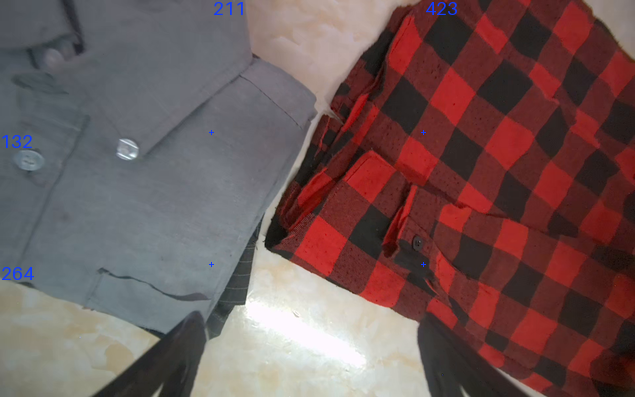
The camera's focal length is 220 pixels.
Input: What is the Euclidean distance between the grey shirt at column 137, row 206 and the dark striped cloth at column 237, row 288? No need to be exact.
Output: 99 millimeters.
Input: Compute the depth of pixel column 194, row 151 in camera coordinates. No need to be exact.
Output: 148 millimeters.
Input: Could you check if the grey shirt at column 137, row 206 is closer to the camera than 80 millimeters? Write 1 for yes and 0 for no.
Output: 0
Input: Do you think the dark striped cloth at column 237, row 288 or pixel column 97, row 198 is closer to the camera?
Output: Pixel column 97, row 198.
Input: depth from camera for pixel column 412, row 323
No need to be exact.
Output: 243 millimeters.
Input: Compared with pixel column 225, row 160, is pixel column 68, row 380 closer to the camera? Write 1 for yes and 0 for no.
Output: 0
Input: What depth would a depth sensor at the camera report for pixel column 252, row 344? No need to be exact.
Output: 217 millimeters.
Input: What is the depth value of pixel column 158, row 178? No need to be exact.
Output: 147 millimeters.
